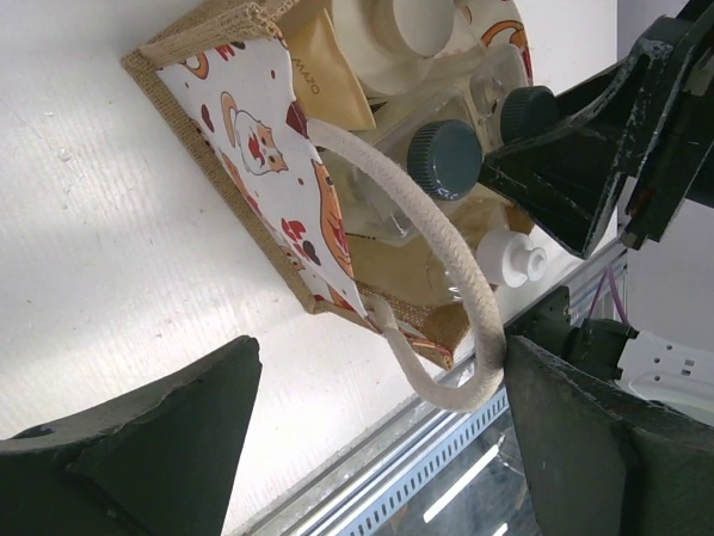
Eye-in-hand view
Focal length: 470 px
**Question:** Horizontal alignment with the cream handle at 468,299 requires moving which way, left or right?
**Answer:** Right.

